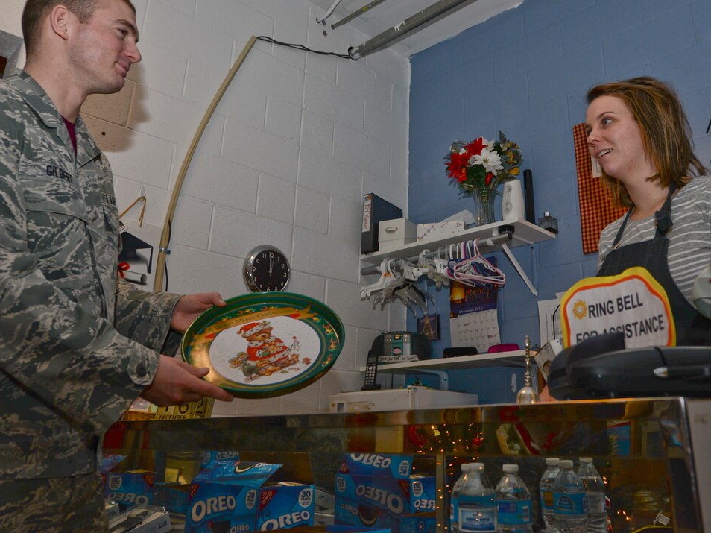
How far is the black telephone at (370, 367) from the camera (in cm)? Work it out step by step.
Edge pixels: (371, 350), (370, 390)
Actual span across the line of sight: about 20.5 cm
Span in the image = sqrt((371 - 370)^2 + (390 - 350)^2) = 40 px
Focal length: about 610 px
Distance = focal length * actual span / span in the image = 610 * 20.5 / 40 = 312.6 cm
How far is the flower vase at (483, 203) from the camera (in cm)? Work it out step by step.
Edge pixels: (484, 187), (484, 225)
Actual span across the line of sight: about 19.0 cm
Span in the image = 225 - 187 = 38 px
Distance = focal length * actual span / span in the image = 610 * 19.0 / 38 = 305.0 cm
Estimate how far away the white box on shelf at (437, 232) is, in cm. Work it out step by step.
Edge pixels: (417, 233), (464, 228)
Actual span across the line of sight: about 24.9 cm
Span in the image = sqrt((464 - 417)^2 + (233 - 228)^2) = 47 px
Distance = focal length * actual span / span in the image = 610 * 24.9 / 47 = 323.2 cm
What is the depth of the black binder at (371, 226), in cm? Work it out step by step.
Edge pixels: (372, 193), (369, 253)
Actual span across the line of sight: about 34.0 cm
Span in the image = sqrt((372 - 369)^2 + (253 - 193)^2) = 60 px
Distance = focal length * actual span / span in the image = 610 * 34.0 / 60 = 345.7 cm
